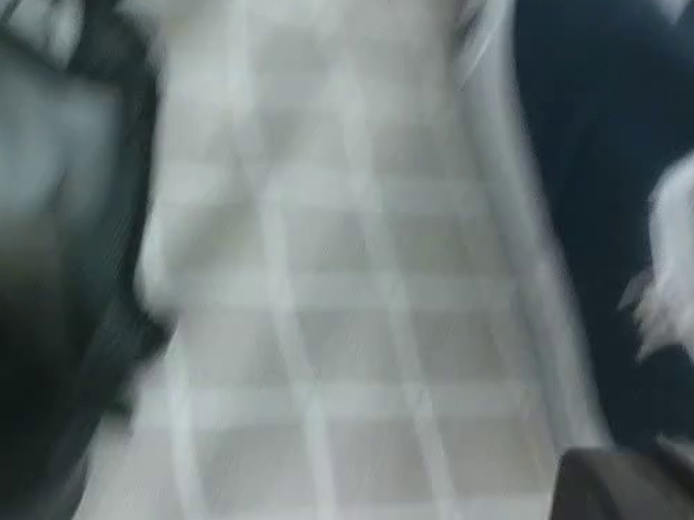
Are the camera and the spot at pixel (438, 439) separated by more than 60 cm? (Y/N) N
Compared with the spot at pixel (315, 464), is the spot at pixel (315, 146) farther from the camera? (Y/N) Y
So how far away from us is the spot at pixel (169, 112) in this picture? 44.6 cm
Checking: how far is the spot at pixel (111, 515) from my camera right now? 36.1 cm
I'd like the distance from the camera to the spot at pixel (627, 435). 46.8 cm
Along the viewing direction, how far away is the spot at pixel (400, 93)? 52.0 cm
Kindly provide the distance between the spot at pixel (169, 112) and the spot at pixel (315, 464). 13.6 cm
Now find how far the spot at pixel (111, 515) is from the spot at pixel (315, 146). 17.6 cm
